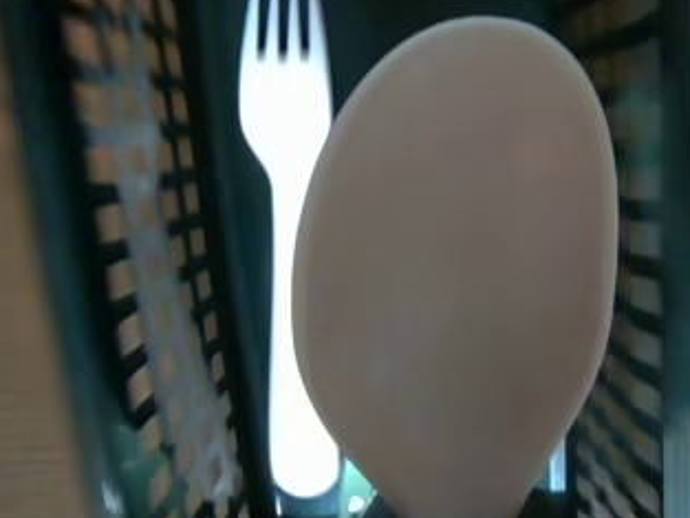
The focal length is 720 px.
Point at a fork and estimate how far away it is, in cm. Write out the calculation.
Position in the image: (287, 102)
Opposite edges: (284, 53), (292, 494)
Span in the image = √((292 - 284)² + (494 - 53)²) = 441 px
True span ≈ 13.6 cm
Depth = focal length × true span / span in the image = 720 × 13.6 / 441 = 22.2 cm
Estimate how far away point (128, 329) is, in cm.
15.5
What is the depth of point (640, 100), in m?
0.151
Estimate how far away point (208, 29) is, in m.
0.200
